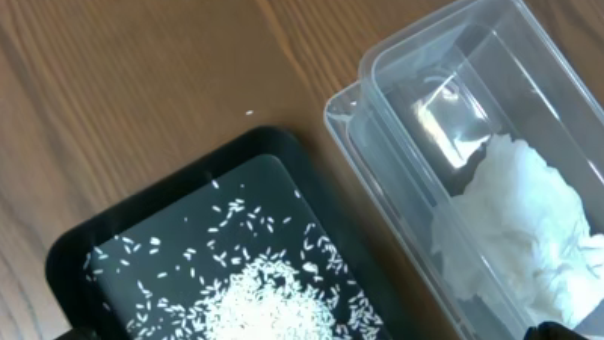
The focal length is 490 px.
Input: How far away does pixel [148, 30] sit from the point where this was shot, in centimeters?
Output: The depth of pixel [148, 30] is 39.9 centimeters.
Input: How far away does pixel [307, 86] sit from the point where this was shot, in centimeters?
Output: The depth of pixel [307, 86] is 40.7 centimeters.
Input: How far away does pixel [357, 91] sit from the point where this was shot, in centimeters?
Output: The depth of pixel [357, 91] is 40.5 centimeters.
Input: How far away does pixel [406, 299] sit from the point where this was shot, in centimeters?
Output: The depth of pixel [406, 299] is 37.4 centimeters.
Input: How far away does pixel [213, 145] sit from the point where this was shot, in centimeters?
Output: The depth of pixel [213, 145] is 38.3 centimeters.
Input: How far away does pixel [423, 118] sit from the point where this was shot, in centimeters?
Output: The depth of pixel [423, 118] is 41.0 centimeters.
